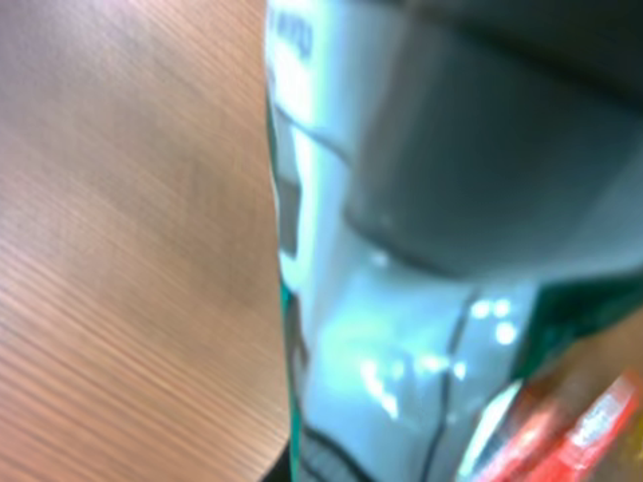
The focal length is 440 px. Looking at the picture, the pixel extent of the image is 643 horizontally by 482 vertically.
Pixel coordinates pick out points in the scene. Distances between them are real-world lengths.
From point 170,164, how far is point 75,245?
6.4 centimetres

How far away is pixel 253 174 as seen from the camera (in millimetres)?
227

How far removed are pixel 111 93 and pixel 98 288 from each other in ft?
0.325

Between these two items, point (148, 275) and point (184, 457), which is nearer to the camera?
point (148, 275)

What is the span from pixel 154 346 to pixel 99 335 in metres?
0.029

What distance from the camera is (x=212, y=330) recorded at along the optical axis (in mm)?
243

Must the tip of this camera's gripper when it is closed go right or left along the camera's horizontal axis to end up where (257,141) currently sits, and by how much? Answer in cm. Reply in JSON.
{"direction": "left", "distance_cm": 3.9}

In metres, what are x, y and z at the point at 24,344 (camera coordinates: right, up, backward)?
(-0.155, -0.055, -0.240)

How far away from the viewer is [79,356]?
243mm

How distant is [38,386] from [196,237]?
119 mm

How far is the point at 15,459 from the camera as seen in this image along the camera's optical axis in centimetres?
25.3

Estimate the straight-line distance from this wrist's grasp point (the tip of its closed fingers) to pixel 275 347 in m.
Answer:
0.157

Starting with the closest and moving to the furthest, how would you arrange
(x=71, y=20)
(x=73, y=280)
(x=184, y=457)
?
(x=71, y=20) → (x=73, y=280) → (x=184, y=457)

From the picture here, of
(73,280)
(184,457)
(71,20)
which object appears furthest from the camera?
(184,457)

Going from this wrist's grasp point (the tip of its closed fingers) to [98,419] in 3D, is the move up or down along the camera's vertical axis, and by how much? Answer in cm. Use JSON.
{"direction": "down", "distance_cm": 6.5}

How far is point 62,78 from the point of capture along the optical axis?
0.214 m

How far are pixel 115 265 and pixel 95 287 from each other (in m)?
0.016

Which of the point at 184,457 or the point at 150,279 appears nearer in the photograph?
the point at 150,279

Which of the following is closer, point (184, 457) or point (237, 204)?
point (237, 204)

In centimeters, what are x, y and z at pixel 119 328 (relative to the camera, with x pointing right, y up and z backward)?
(-10.7, -4.7, -24.0)

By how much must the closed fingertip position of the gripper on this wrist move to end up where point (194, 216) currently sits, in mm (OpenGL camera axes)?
(-72, 47, -135)

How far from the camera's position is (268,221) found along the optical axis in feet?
0.761

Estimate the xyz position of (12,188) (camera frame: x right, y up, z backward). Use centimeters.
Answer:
(-15.0, 2.6, -22.3)

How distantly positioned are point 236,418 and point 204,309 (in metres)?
0.068

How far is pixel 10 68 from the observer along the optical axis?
0.212 meters

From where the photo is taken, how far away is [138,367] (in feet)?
0.805

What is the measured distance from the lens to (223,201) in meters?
0.229
